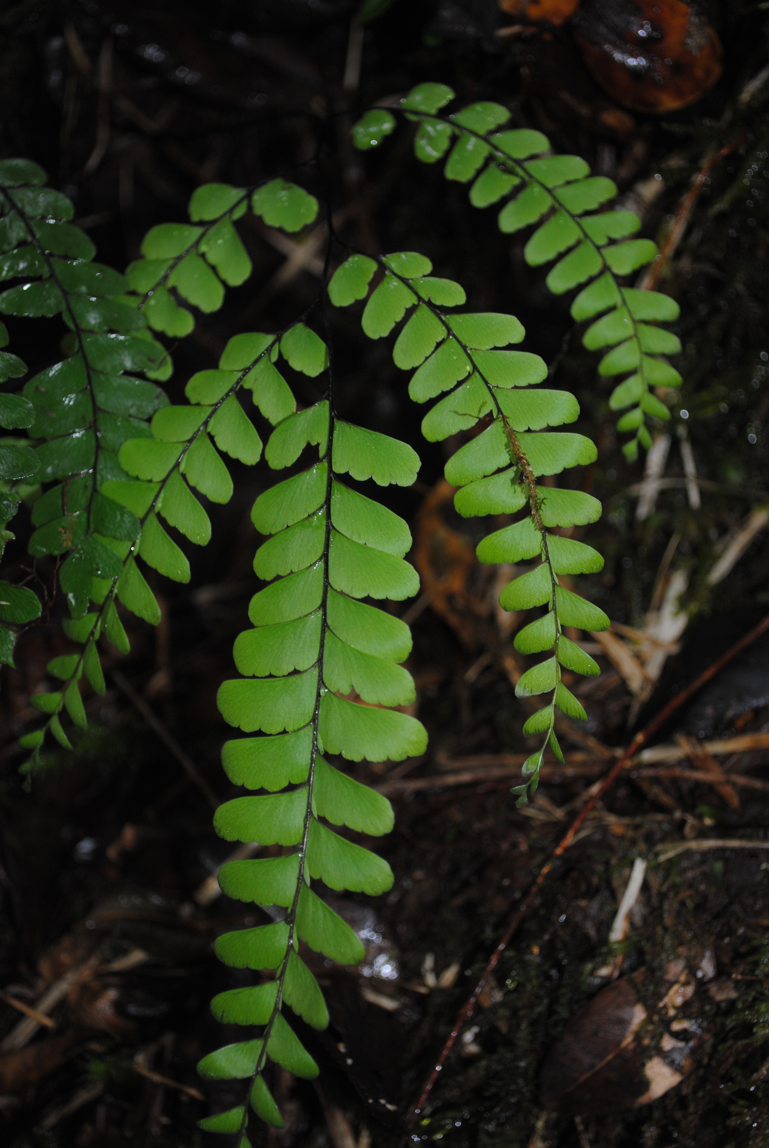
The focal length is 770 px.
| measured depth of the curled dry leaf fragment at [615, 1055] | 14.4 centimeters |
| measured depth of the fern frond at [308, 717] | 13.2 centimeters |
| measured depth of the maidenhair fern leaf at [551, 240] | 16.1 centimeters |
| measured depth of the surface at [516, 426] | 13.6 centimeters |
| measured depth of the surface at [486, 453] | 13.5 centimeters |
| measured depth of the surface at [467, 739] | 19.6 centimeters |
